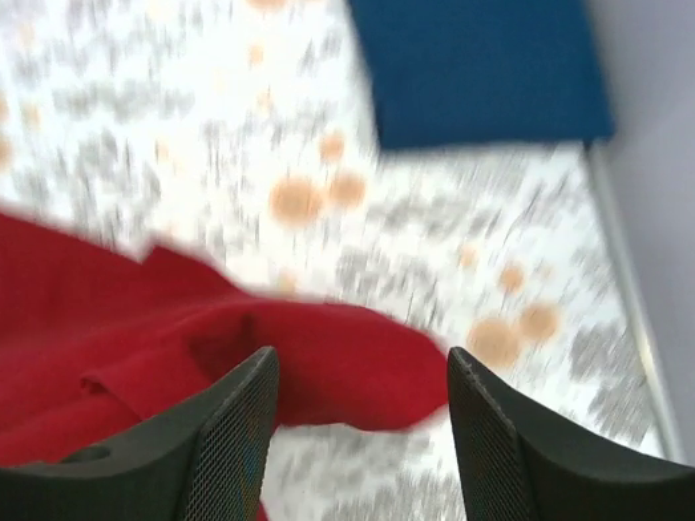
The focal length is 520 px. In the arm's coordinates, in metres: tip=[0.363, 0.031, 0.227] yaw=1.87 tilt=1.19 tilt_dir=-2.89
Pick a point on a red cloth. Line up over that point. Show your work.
Red cloth: pixel (71, 340)
Spot straight below the gripper: (329, 415)
Offset right in the picture: about -0.158 m
Offset up in the picture: about 0.040 m
Picture right, in the arm's axes = (cos(yaw), sin(yaw)) = (cos(1.87), sin(1.87)) = (-0.295, 0.956)
Picture up, in the arm's axes = (-sin(yaw), cos(yaw)) = (-0.956, -0.295)
Move = offset right * picture right + offset up * picture up = -0.158 * (-0.295, 0.956) + 0.040 * (-0.956, -0.295) = (0.008, -0.163) m
Goal = tip + move = (0.363, 0.031) + (0.008, -0.163) = (0.371, -0.132) m
Distance to move = sqrt(0.008^2 + (-0.163)^2) = 0.163 m
Lined up to begin with (within 0.02 m)? 0.163 >= 0.02, so no
